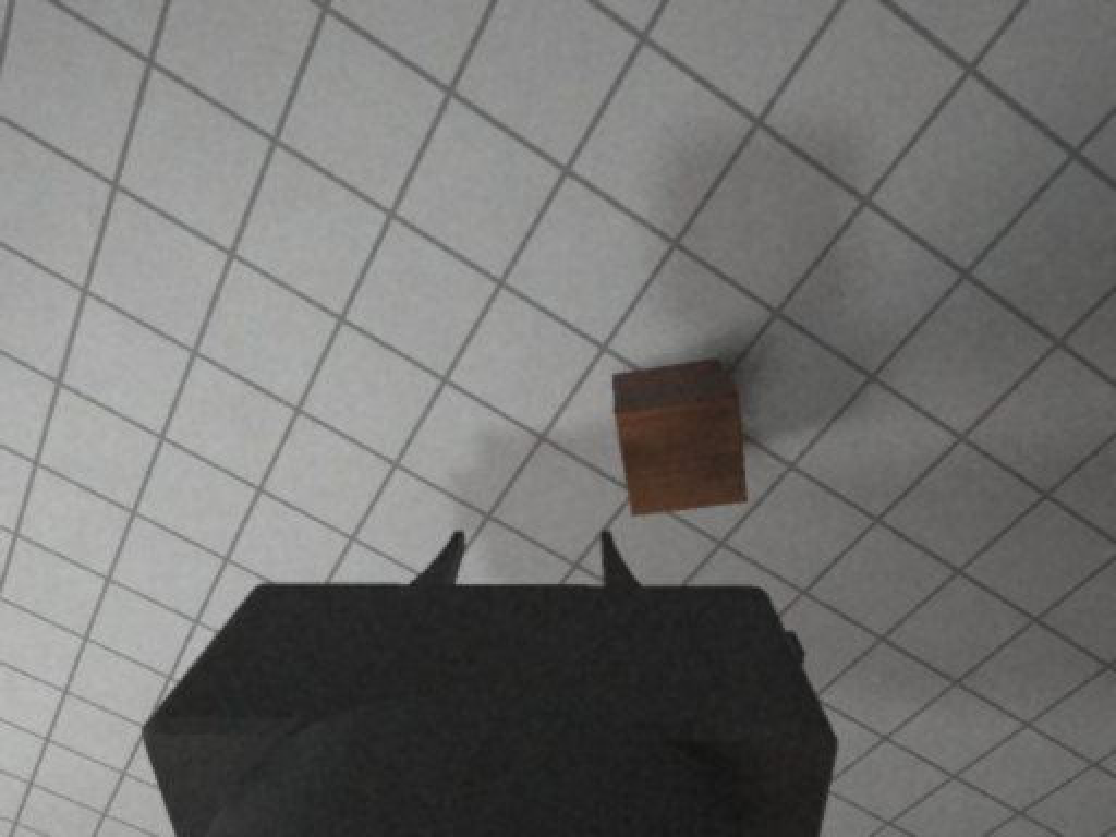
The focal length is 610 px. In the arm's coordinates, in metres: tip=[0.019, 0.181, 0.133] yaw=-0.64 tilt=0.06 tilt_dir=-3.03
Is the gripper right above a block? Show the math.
Block: pixel (678, 437)
Spot straight below the gripper: (549, 448)
Error right in the picture ≈ 0.036 m
Error up in the picture ≈ 0.019 m
Picture right, in the arm's axes = (cos(yaw), sin(yaw)) = (cos(-0.64), sin(-0.64)) = (0.802, -0.597)
Picture up, in the arm's axes = (-sin(yaw), cos(yaw)) = (0.597, 0.802)
Move = error right · picture right + error up · picture up = 0.036 · (0.802, -0.597) + 0.019 · (0.597, 0.802) = (0.040, -0.006) m
Target = tip + move = (0.019, 0.181) + (0.040, -0.006) = (0.059, 0.175) m
Length of the move = √(0.040² + (-0.006)²) = 0.040 m
Lined up (within 0.02 m)? 0.040 ≥ 0.02, so no
